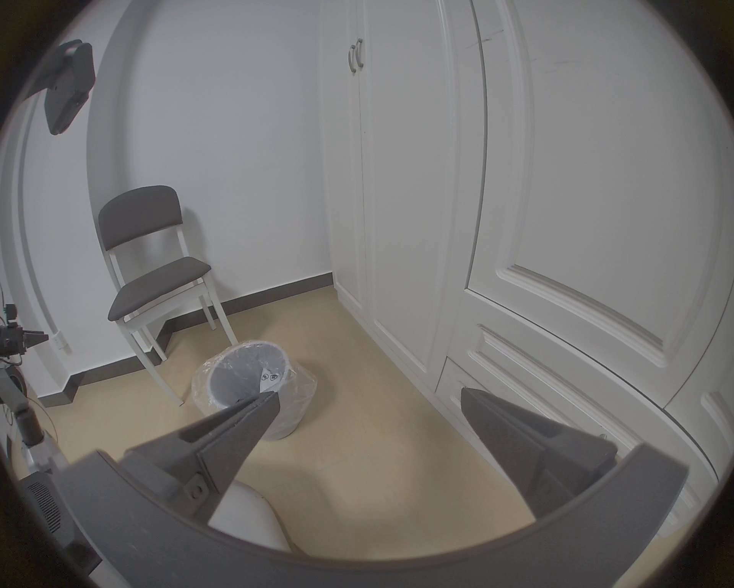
Depth estimate for point (205, 398), please. Give it in m. Round it. Just the number.
0.36
Who's closer to the camera, point (244, 244) or point (446, 211)?
point (446, 211)
Give me the depth of point (248, 201). Give it in m. Round it. Just the number.
0.88
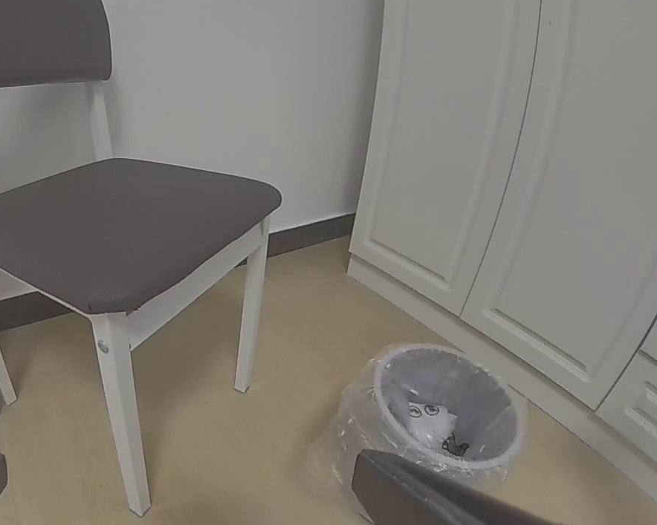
Depth estimate for point (40, 329), please. Give it in m. Round it. Just the number.
0.75
Who's closer to the camera, point (286, 126) or point (366, 382)?
point (366, 382)
Give me the depth of point (261, 111). Give it in m. Round it. Just the number.
1.03
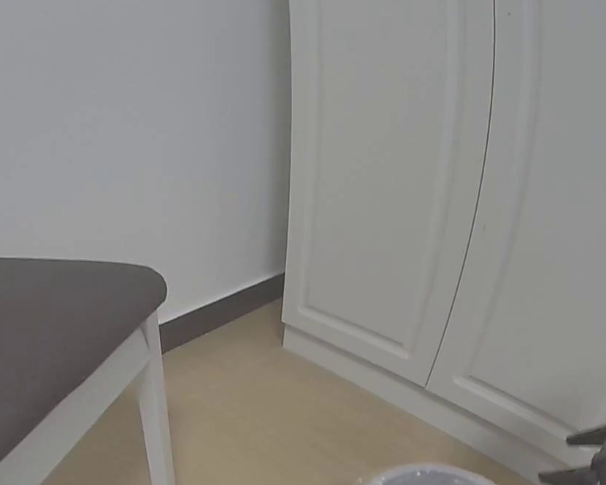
Depth estimate for point (111, 23), please. Give it in m. Round it. Just the number.
0.68
Give me the depth of point (170, 216). Give it in m. Round it. Just the number.
0.88
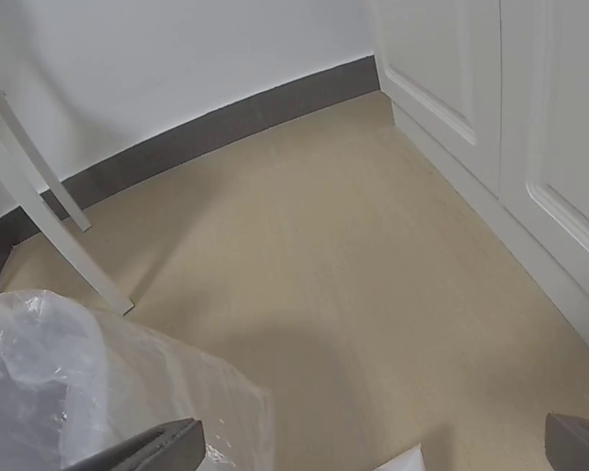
Depth estimate for point (569, 377), please. Give it in m. Round it. Just the number.
0.30
Give me the depth of point (268, 158). Give it in m. Round it. Just the number.
0.81
